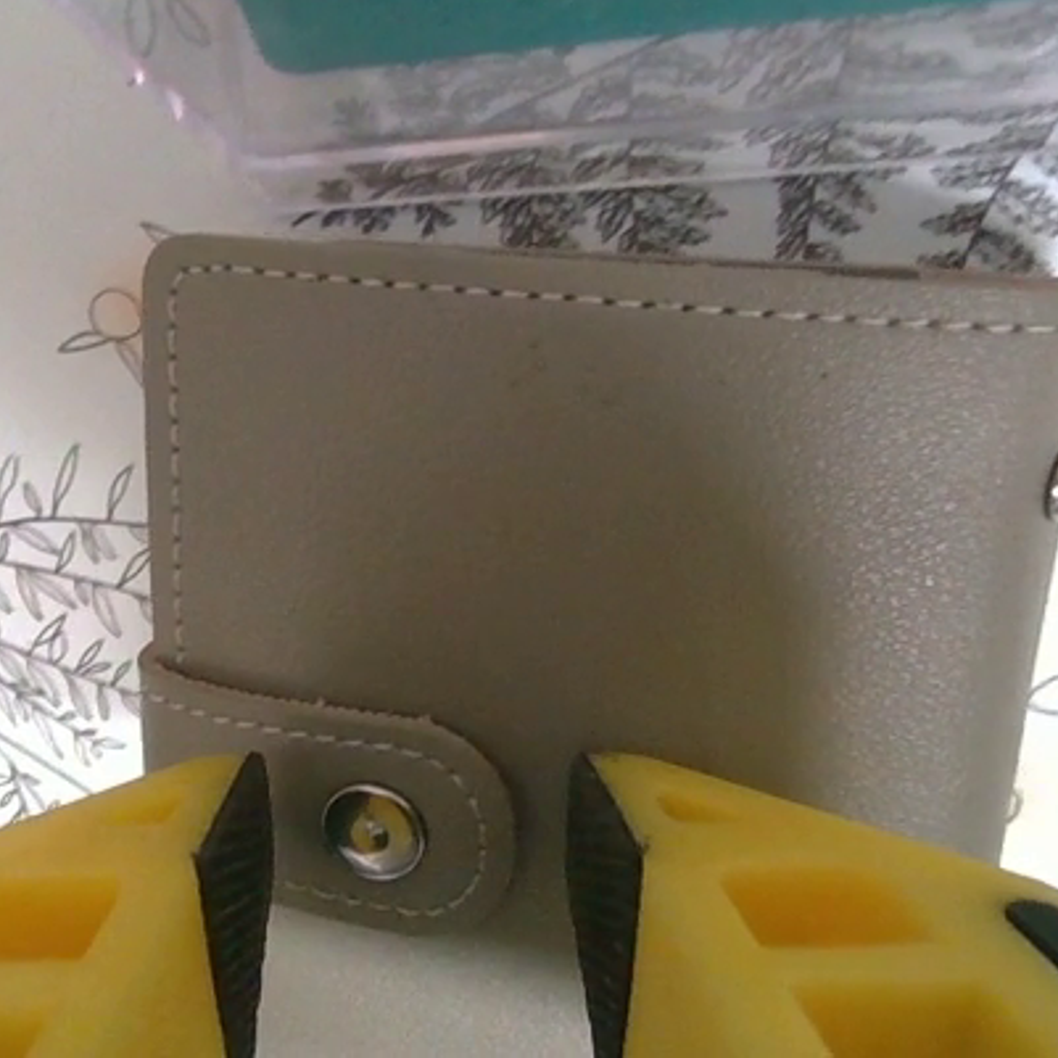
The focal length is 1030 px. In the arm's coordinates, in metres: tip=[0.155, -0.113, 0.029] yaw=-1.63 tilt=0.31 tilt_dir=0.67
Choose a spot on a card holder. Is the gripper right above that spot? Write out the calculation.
Card holder: pixel (505, 515)
Spot straight below the gripper: (419, 802)
Error right in the image ≈ 0.008 m
Error up in the image ≈ 0.030 m
Image right, in the arm's axes = (cos(yaw), sin(yaw)) = (cos(-1.63), sin(-1.63)) = (-0.059, -0.998)
Image up, in the arm's axes = (-sin(yaw), cos(yaw)) = (0.998, -0.059)
Move = error right × image right + error up × image up = 0.008 × (-0.059, -0.998) + 0.030 × (0.998, -0.059) = (0.029, -0.010) m
New position = tip + move = (0.155, -0.113) + (0.029, -0.010) = (0.184, -0.123) m
Distance to move = √(0.029² + (-0.010)²) = 0.031 m
Lined up (within 0.02 m)? 0.031 ≥ 0.02, so no
